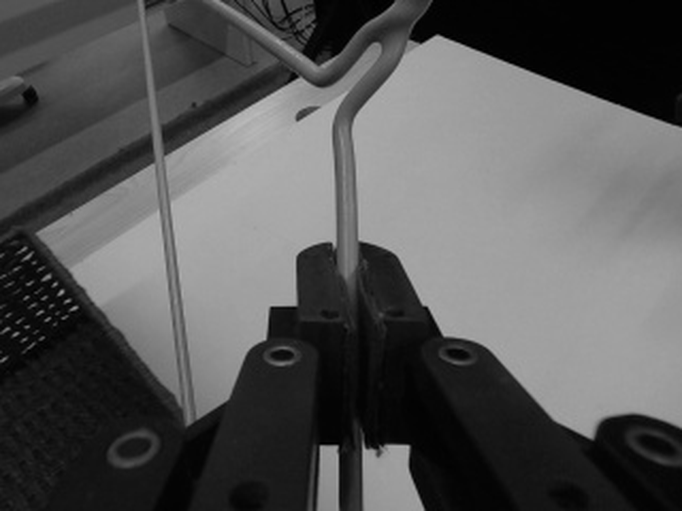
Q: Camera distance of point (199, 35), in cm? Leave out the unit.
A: 181.3
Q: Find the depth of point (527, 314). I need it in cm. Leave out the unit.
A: 41.6
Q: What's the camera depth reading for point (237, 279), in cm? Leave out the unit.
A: 43.0
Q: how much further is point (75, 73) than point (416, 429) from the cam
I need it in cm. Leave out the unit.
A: 161.4
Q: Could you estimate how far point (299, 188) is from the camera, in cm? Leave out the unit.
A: 50.5
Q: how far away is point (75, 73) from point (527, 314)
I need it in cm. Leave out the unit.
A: 190.2
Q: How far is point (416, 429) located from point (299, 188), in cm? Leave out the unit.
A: 44.1
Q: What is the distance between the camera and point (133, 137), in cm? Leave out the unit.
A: 146.6
